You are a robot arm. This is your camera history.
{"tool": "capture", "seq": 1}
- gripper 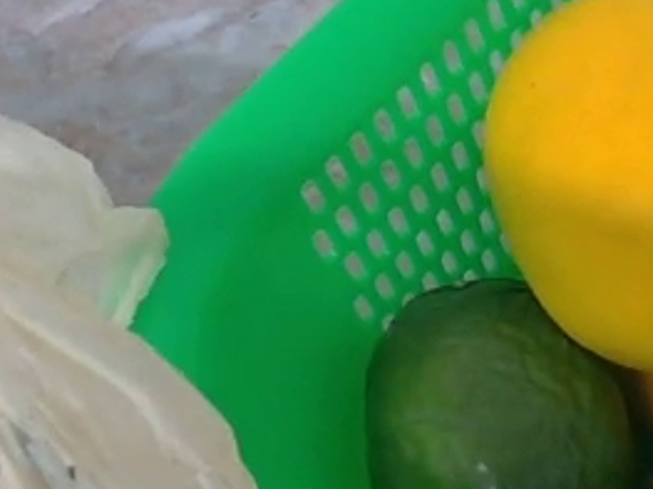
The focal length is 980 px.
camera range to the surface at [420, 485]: 18.7 cm.
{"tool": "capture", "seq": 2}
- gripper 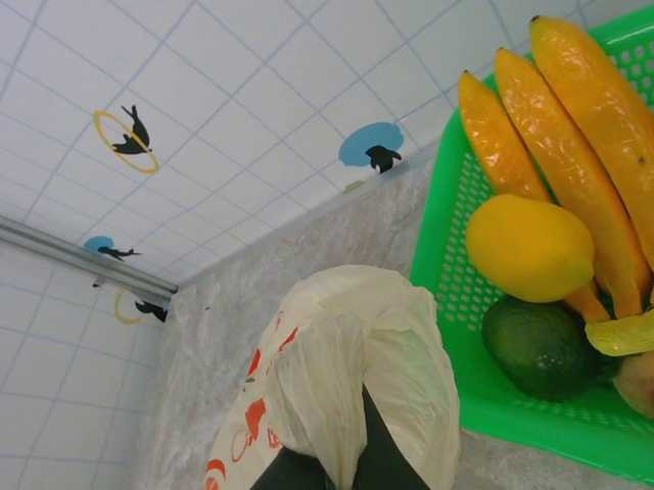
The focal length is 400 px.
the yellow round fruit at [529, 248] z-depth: 23.5 cm.
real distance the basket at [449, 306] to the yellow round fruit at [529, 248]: 7.0 cm.
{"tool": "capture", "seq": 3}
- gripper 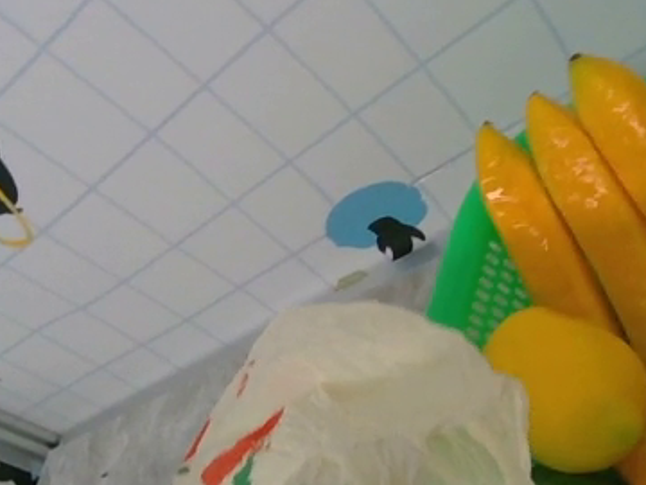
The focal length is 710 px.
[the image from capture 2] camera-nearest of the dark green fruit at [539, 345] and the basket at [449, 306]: The dark green fruit.
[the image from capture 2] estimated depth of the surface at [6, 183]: 59.4 cm.
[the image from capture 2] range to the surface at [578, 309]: 24.8 cm.
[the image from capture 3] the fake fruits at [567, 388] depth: 26.6 cm.
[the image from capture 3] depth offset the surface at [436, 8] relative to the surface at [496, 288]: 8.1 cm.
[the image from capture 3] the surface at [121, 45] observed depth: 47.7 cm.
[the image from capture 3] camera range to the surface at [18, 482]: 85.8 cm.
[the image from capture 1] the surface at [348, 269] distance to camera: 21.5 cm.
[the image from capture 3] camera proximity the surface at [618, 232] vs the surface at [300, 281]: The surface at [618, 232].
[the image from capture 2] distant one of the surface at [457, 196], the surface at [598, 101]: The surface at [457, 196].
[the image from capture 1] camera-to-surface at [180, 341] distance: 17.6 cm.
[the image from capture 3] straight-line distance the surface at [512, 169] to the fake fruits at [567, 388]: 11.9 cm.
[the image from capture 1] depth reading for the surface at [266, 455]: 18.6 cm.
